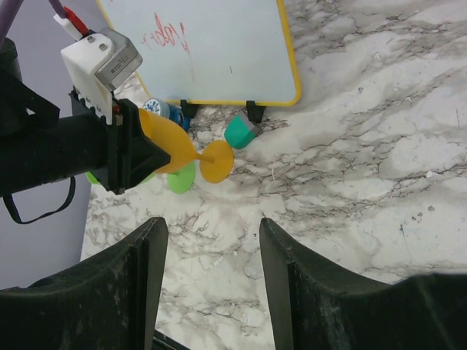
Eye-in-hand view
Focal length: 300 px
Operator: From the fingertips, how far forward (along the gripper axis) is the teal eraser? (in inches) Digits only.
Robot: 11.2
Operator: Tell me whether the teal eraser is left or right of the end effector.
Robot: right
